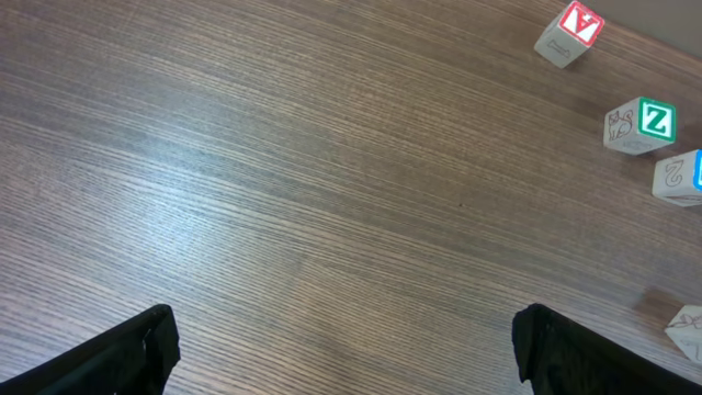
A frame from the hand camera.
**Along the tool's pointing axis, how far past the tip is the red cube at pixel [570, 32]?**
22.4 centimeters

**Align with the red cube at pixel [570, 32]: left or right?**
right

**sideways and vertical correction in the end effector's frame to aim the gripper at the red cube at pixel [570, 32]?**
16.5 centimeters right, 6.8 centimeters up

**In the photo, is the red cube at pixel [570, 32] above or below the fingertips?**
above

